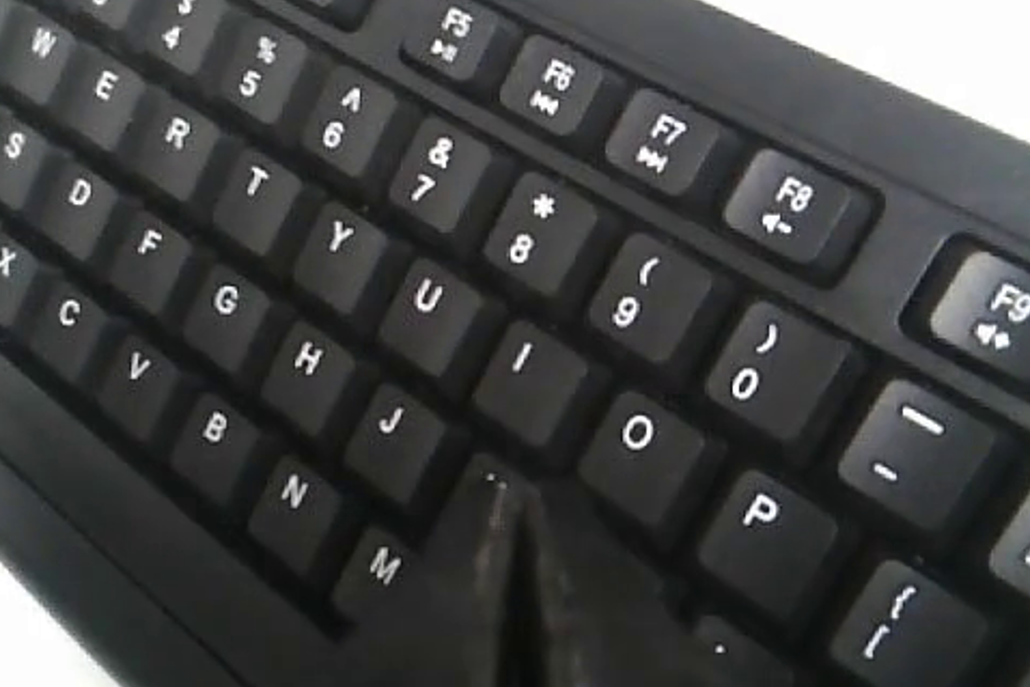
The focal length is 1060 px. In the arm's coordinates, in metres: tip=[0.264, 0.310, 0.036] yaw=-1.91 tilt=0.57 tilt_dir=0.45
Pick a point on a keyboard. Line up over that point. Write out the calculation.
Keyboard: at (274, 199)
Where the gripper would land: (597, 571)
Gap right in the picture ≈ -0.057 m
Gap up in the picture ≈ 0.054 m
Picture right, in the arm's axes = (cos(yaw), sin(yaw)) = (cos(-1.91), sin(-1.91)) = (-0.333, -0.943)
Picture up, in the arm's axes = (-sin(yaw), cos(yaw)) = (0.943, -0.333)
Move = gap right · picture right + gap up · picture up = -0.057 · (-0.333, -0.943) + 0.054 · (0.943, -0.333) = (0.070, 0.036) m
Goal = tip + move = (0.264, 0.310) + (0.070, 0.036) = (0.334, 0.346) m
Distance to move = √(0.070² + 0.036²) = 0.079 m
Lined up before moving (within 0.02 m)? 0.079 ≥ 0.02, so no
